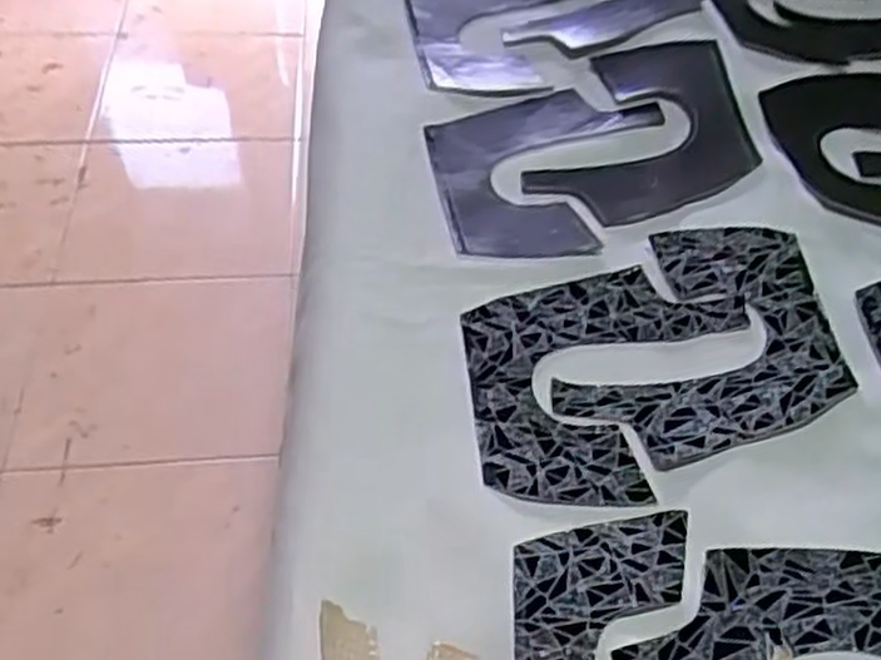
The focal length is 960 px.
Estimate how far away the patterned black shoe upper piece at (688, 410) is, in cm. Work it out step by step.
Edges: (476, 440), (819, 304)
True size ≈ 23.4 cm
Size in pixels = √((819 − 476)² + (440 − 304)²) = 369 px
Distance from the camera = focal length × true size ÷ size in pixels = 960 × 23.4 ÷ 369 = 60.9 cm
